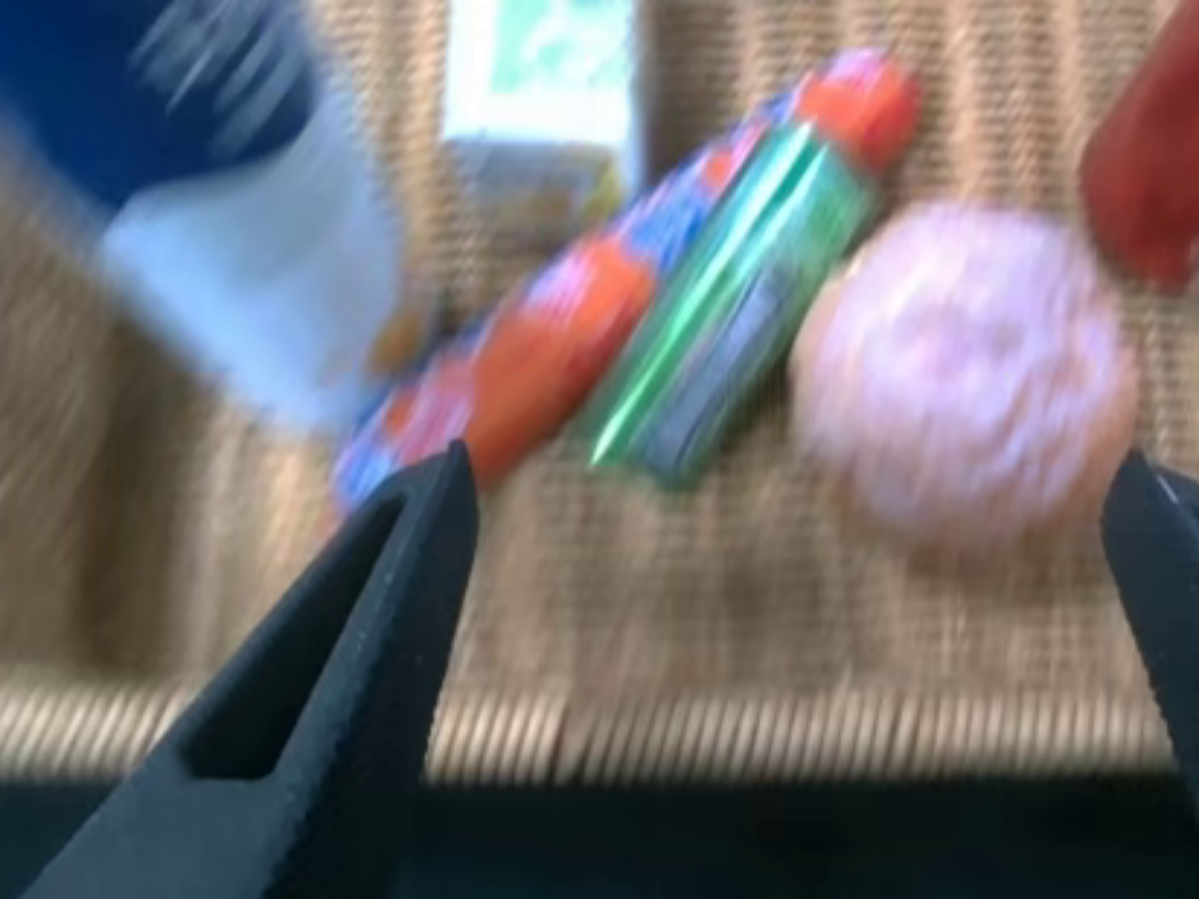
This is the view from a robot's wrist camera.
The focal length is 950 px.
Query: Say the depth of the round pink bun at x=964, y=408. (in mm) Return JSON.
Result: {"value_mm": 179}
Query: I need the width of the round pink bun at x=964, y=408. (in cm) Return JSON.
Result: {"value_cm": 6.9}
